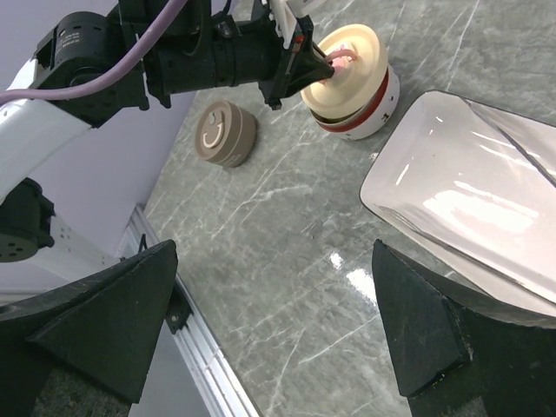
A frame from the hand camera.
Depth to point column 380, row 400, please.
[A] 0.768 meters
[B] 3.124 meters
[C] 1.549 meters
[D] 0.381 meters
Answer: [D]
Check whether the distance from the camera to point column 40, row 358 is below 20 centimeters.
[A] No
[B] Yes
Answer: [B]
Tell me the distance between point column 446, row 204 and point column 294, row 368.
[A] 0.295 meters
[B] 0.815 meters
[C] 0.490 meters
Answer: [A]
